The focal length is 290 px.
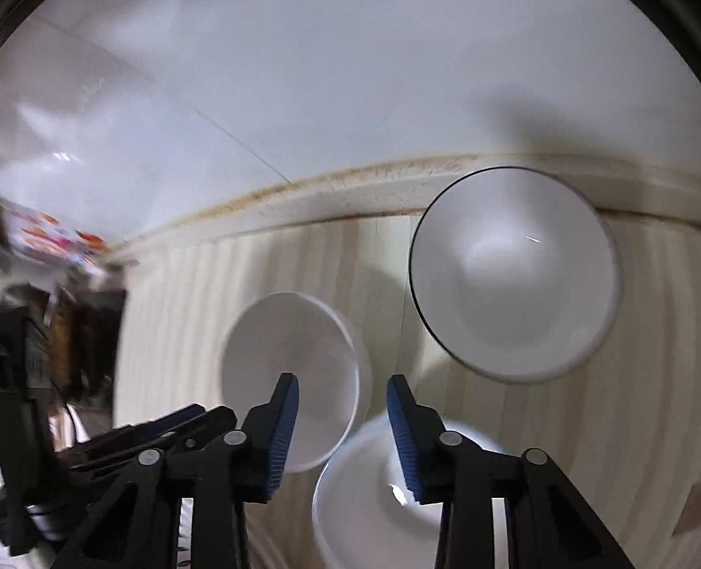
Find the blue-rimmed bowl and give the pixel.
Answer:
(367, 521)

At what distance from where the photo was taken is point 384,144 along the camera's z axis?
17.6cm

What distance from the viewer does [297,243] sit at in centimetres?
28.4

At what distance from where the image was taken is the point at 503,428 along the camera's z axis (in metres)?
0.165

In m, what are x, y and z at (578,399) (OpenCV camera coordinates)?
(0.156, 0.074, 0.145)

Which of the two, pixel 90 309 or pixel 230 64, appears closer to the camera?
pixel 230 64

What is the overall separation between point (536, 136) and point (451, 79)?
6.7cm

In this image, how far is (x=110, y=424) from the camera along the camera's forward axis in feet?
1.405

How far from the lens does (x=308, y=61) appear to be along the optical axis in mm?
113

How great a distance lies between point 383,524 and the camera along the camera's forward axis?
0.174 metres

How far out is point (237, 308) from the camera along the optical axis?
0.304m

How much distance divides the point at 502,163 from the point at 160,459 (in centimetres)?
22.8

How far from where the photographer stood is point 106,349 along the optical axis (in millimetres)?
486

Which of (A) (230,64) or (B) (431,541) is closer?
(A) (230,64)

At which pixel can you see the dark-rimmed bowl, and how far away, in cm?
(515, 273), 18.7 cm

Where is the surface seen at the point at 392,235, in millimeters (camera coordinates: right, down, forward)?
(35, -40, 240)

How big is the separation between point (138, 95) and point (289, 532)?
1.230 feet

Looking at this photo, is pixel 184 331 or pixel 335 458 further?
pixel 184 331

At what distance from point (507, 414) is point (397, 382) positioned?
0.120m
